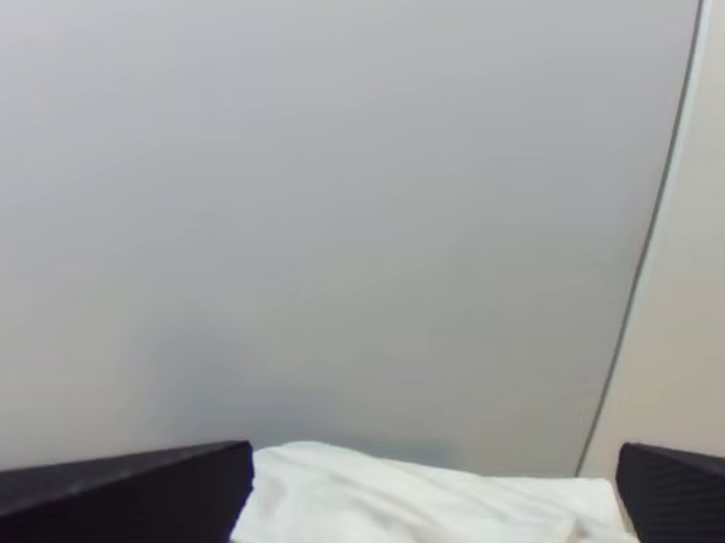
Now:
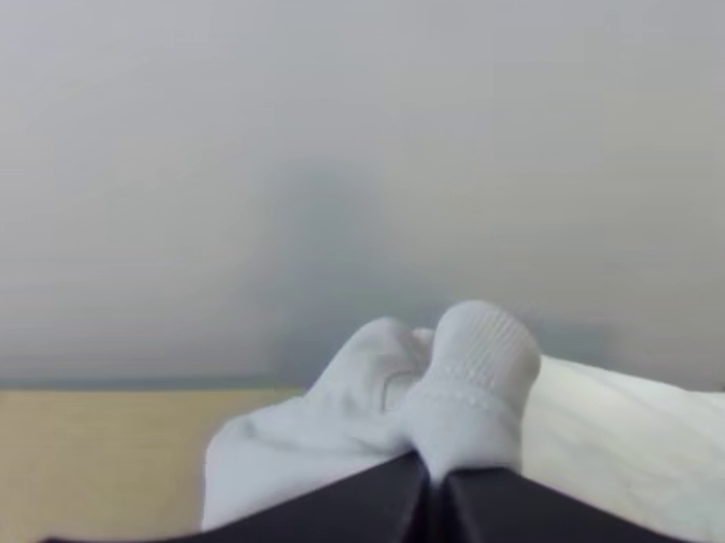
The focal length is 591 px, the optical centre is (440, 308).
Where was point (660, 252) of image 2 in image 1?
[487, 373]
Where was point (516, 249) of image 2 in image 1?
[354, 374]
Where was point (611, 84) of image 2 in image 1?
[431, 228]
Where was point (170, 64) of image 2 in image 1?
[67, 204]
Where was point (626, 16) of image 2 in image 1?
[444, 169]
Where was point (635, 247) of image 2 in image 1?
[462, 369]
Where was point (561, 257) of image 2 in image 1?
[395, 380]
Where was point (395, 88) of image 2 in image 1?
[247, 235]
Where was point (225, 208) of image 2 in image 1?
[106, 332]
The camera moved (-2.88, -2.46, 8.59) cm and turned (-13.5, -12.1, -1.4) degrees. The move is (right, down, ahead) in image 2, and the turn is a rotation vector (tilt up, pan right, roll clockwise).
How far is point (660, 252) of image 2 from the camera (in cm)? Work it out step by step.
In image 1: (487, 373)
Lens distortion: too large to triangulate
Estimated depth ~ 59.6 cm
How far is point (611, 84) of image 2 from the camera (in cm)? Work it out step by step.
In image 1: (431, 228)
Lens distortion: too large to triangulate
Estimated depth ~ 47.0 cm
